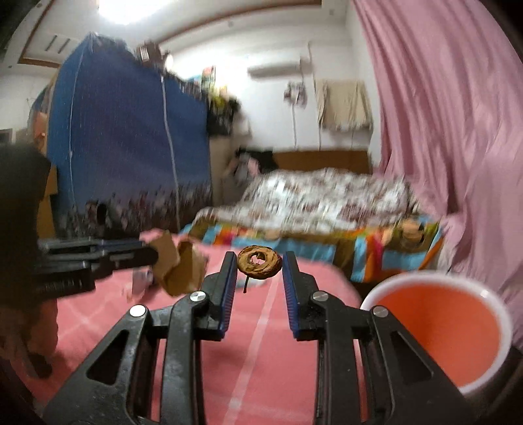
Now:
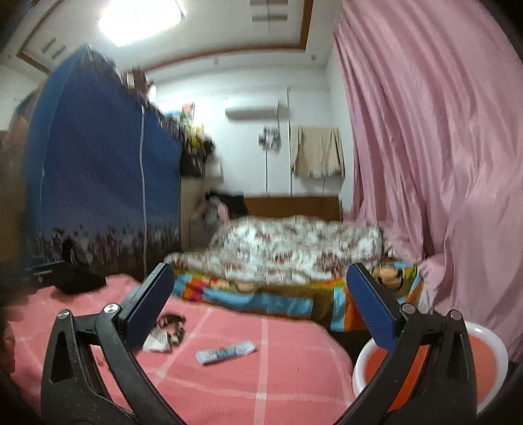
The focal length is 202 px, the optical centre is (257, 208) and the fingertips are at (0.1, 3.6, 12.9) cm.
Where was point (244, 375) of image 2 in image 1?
[252, 304]
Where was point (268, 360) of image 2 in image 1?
[276, 292]
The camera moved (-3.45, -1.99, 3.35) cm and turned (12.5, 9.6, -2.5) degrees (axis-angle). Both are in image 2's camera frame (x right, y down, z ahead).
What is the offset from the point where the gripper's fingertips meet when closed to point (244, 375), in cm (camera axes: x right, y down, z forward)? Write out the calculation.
In image 1: (252, 304)
Lens distortion: too large to triangulate
Estimated depth ≈ 16.6 cm
Right of the camera ≈ -1.4 cm
Down from the camera ≈ 18.7 cm
From the fingertips = (right, down, depth) − fingertips = (-1.4, 18.7, 16.6) − (0.1, 3.6, 12.9) = (-1.5, 15.1, 3.7) cm
If I closed now, would that point be between the fingertips? no
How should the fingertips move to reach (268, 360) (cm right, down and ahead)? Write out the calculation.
In image 1: (276, 292)
Lens distortion: large, but it mostly cancels out here
Corrected for the turn = (276, 292) rotated by (-12.5, -9.6, 2.5) degrees = (237, 350)
Shift in x = 237 − 268 = -31 px
Pixels from centre = 237 − 257 = -20 px
Depth = (focal length × move right − pixels from centre × move ahead) / shift = (202 × (-3.45) − (-20) × 3.35) / (-31) = (-696.9 − (-67)) / (-31) = -629.9 / (-31) = 20.3 cm
Right of the camera ≈ 1.5 cm
Down from the camera ≈ 19.6 cm
From the fingertips = (right, down, depth) − fingertips = (1.5, 19.6, 20.3) − (0.1, 3.6, 12.9) = (1.4, 16.0, 7.4) cm
If I closed now, would that point be between the fingertips? no
